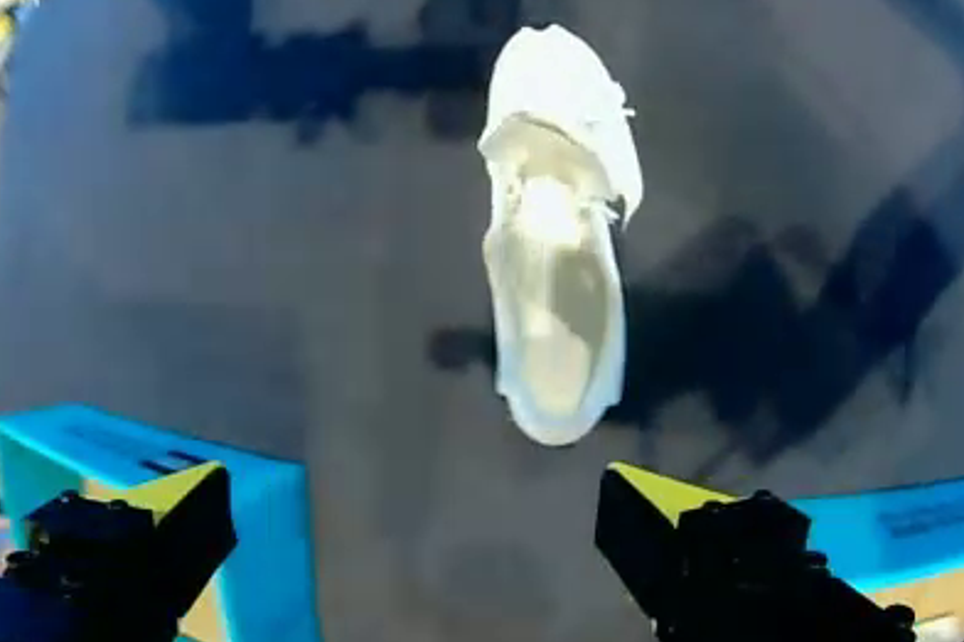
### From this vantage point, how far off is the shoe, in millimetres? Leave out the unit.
284

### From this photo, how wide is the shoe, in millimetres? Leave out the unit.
75

